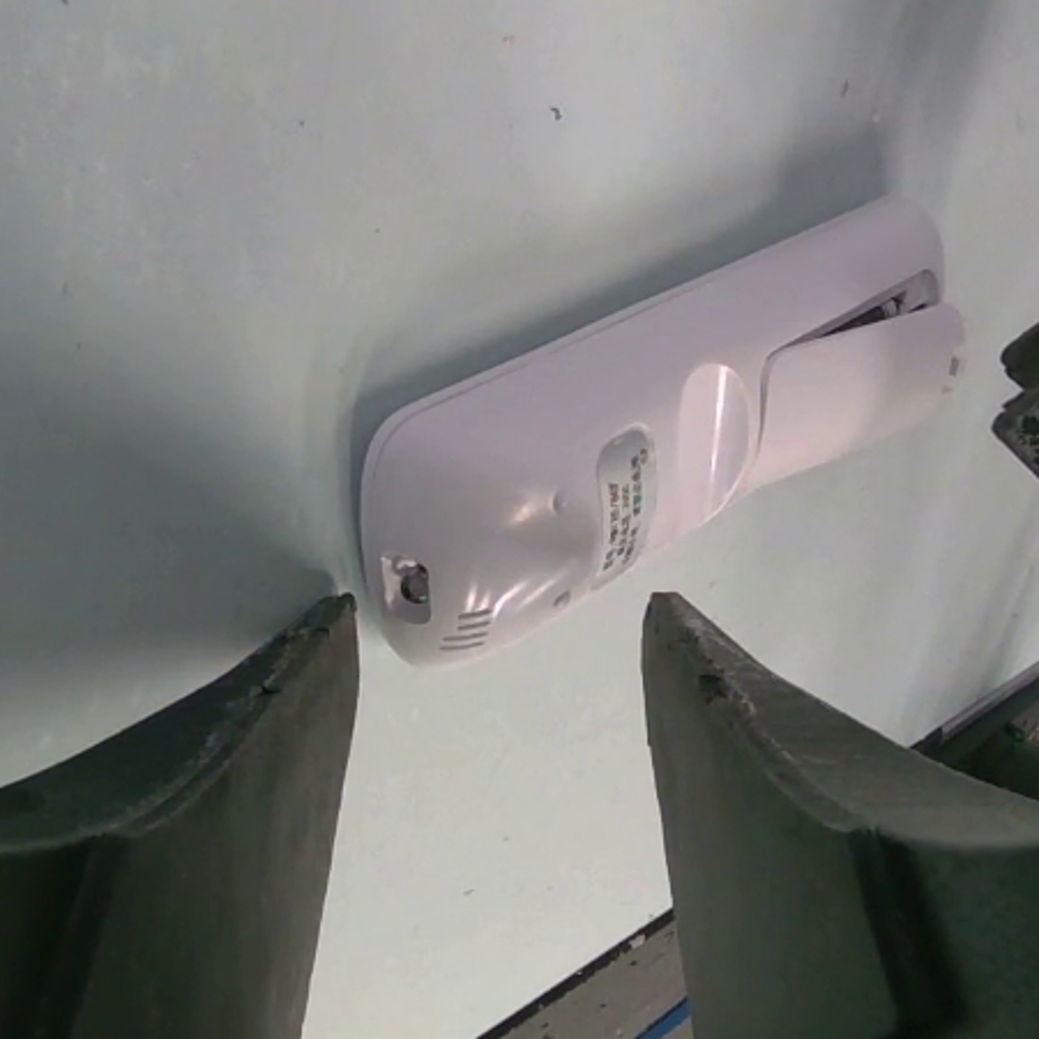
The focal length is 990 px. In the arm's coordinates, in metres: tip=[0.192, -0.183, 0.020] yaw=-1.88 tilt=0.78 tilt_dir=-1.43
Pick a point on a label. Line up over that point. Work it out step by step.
Label: at (627, 478)
Where the gripper would land: (492, 618)
Error right in the picture ≈ 0.023 m
Error up in the picture ≈ 0.018 m
Picture right, in the arm's axes = (cos(yaw), sin(yaw)) = (cos(-1.88), sin(-1.88)) = (-0.304, -0.953)
Picture up, in the arm's axes = (-sin(yaw), cos(yaw)) = (0.953, -0.304)
Move = error right × picture right + error up × picture up = 0.023 × (-0.304, -0.953) + 0.018 × (0.953, -0.304) = (0.010, -0.027) m
Target = tip + move = (0.192, -0.183) + (0.010, -0.027) = (0.202, -0.210) m
Distance to move = √(0.010² + (-0.027)²) = 0.029 m
Lined up to begin with (within 0.02 m)? 0.029 ≥ 0.02, so no
